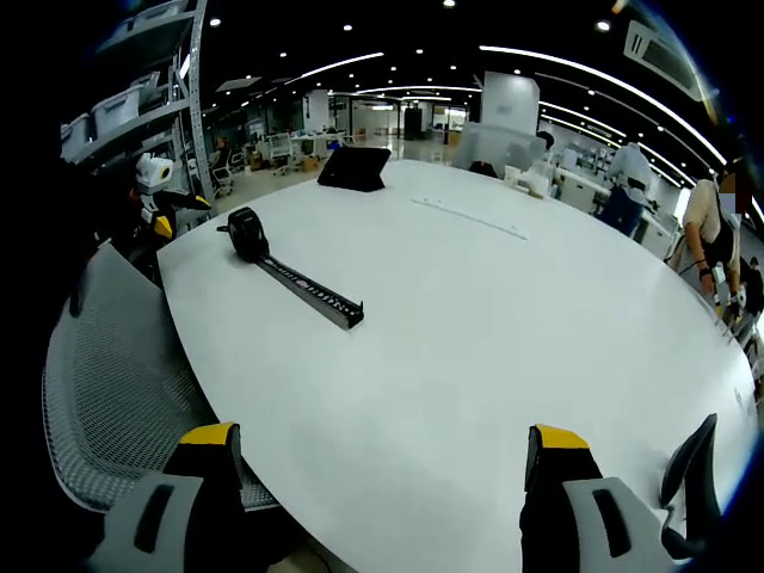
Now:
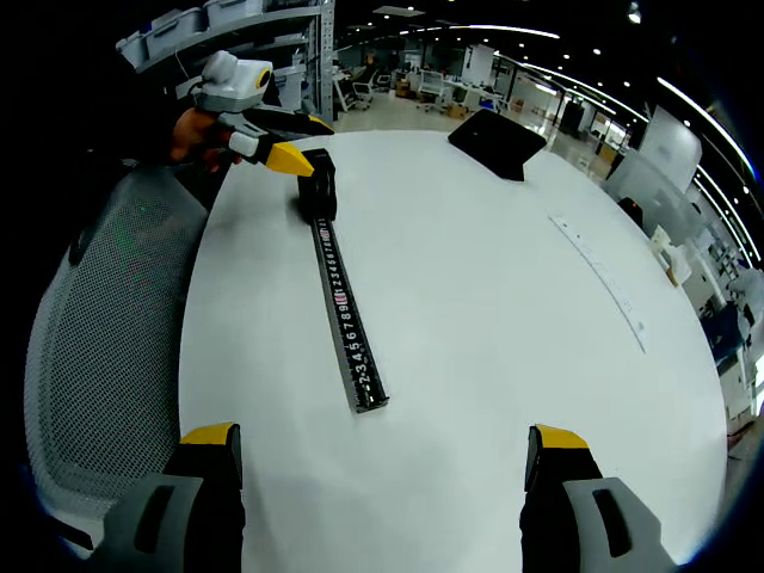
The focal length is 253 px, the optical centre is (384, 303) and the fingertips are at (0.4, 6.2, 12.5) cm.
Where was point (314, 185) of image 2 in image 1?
[244, 236]
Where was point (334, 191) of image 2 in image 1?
[263, 234]
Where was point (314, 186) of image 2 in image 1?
[244, 236]
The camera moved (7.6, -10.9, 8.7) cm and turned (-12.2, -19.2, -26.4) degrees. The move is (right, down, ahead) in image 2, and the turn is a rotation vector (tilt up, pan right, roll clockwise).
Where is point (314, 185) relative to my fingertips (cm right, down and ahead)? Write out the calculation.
In image 1: (244, 236)
Lens distortion: too large to triangulate
Depth by eye ≈ 27.6 cm
Right of the camera ≈ -8.5 cm
Down from the camera ≈ -14.3 cm
From the fingertips = (right, down, depth) − fingertips = (-8.5, -14.3, 27.6) − (0.4, 6.2, 12.5) = (-8.9, -20.5, 15.1) cm
Between the fingers? no
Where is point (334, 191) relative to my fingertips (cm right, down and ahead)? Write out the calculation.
In image 1: (263, 234)
Lens distortion: too large to triangulate
Depth by eye ≈ 29.1 cm
Right of the camera ≈ -6.2 cm
Down from the camera ≈ -14.0 cm
From the fingertips = (right, down, depth) − fingertips = (-6.2, -14.0, 29.1) − (0.4, 6.2, 12.5) = (-6.6, -20.2, 16.6) cm
Between the fingers? no
